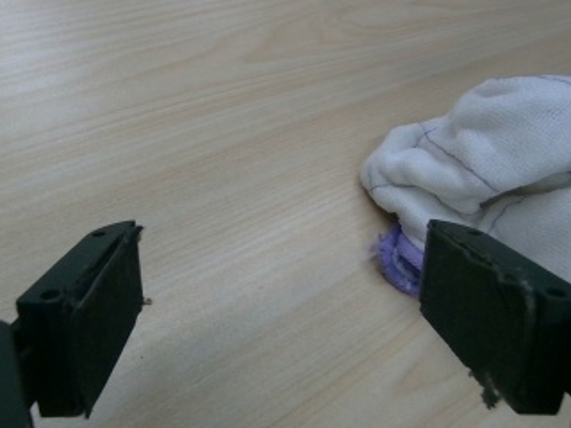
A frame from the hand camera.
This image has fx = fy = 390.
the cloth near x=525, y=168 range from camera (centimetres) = 14.0
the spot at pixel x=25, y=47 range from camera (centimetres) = 18.6
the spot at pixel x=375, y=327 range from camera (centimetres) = 14.9
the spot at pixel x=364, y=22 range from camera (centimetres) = 27.3
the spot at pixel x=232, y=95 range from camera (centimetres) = 20.1
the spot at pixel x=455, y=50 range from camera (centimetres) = 27.8
